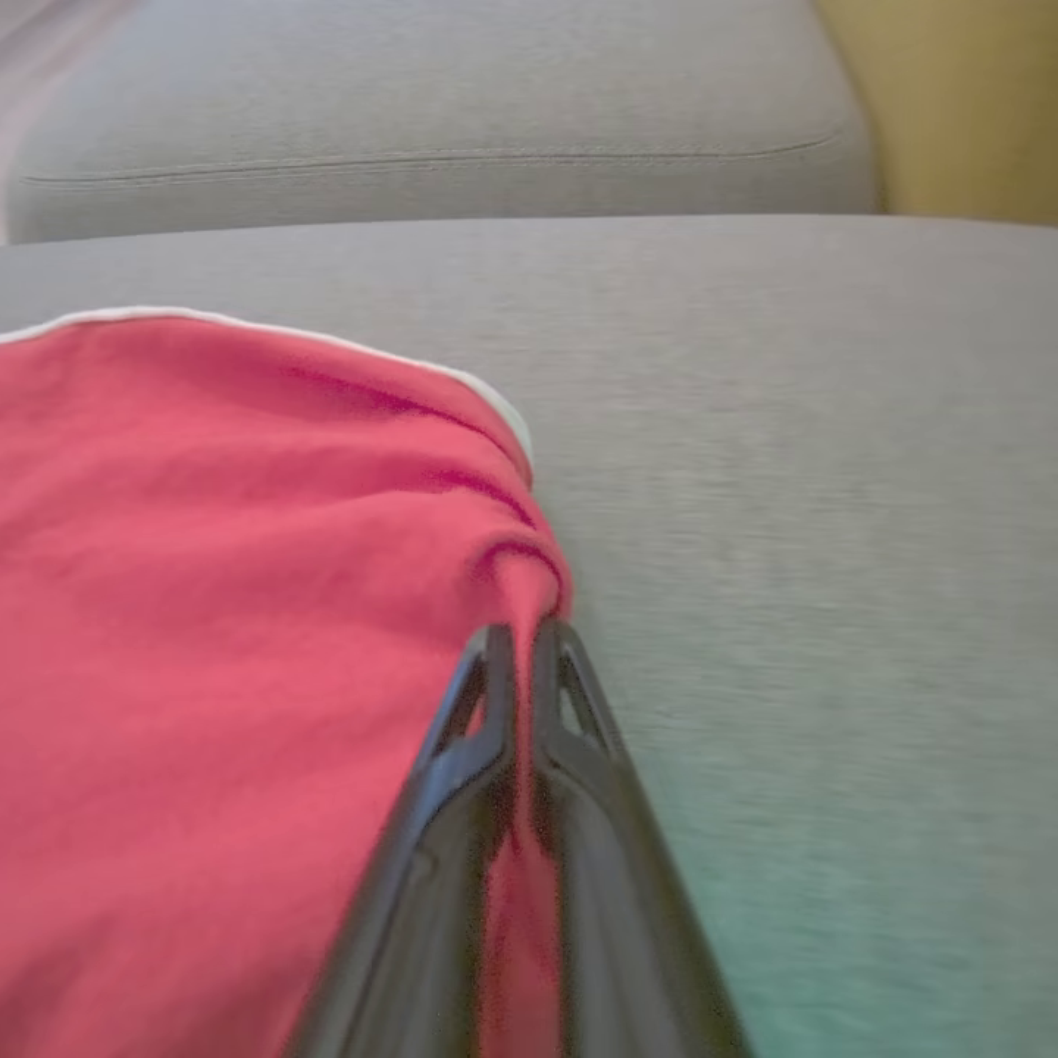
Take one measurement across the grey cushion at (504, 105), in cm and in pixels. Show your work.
True size: about 53.9 cm
Edges: (42, 122), (851, 93)
Size in the image = sqrt((851 - 42)^2 + (122 - 93)^2) = 810 px
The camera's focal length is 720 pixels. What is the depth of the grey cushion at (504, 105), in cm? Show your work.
Depth = focal length * true size / size in the image = 720 * 53.9 / 810 = 47.9 cm
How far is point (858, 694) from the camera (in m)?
0.161
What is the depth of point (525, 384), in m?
0.230
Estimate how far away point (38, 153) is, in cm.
46.0
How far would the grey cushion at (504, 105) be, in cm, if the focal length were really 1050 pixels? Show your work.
Depth = focal length * true size / size in the image = 1050 * 53.9 / 810 = 69.9 cm
